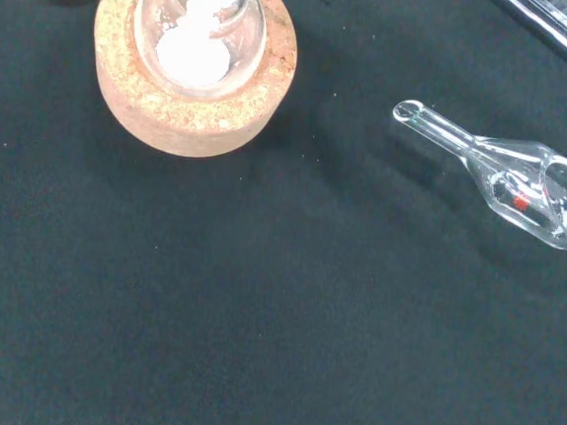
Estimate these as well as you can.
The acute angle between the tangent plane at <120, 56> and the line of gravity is 79°.
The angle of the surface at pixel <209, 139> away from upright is 2°.
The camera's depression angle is 68°.
